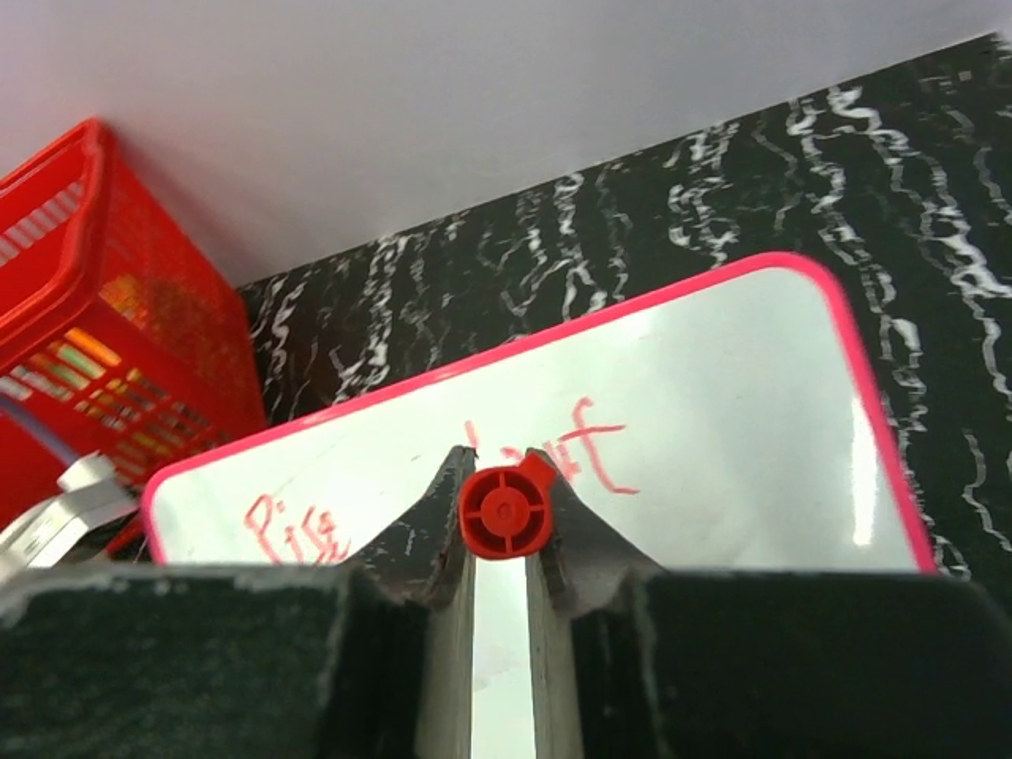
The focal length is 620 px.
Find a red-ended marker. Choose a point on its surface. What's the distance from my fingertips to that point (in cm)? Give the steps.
Where the fingertips would meet: at (504, 467), depth ≈ 14.9 cm
Red-ended marker: at (503, 509), depth ≈ 9.9 cm
Forward = object depth - fingertip depth = 9.9 - 14.9 = -5.0 cm
Right of the fingertips ≈ 0.0 cm
Down from the fingertips ≈ 0.0 cm
Total distance = sqrt(forward^2 + right^2 + down^2) = sqrt((-5.0)^2 + 0.0^2 + 0.0^2) = 5.0 cm
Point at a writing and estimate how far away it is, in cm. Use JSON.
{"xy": [585, 434], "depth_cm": 26.1}
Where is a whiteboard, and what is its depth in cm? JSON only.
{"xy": [707, 410], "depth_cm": 24.5}
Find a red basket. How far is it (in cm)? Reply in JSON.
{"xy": [124, 336], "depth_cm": 44.6}
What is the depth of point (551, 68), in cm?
54.7
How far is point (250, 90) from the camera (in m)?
0.566
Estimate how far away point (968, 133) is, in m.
0.462
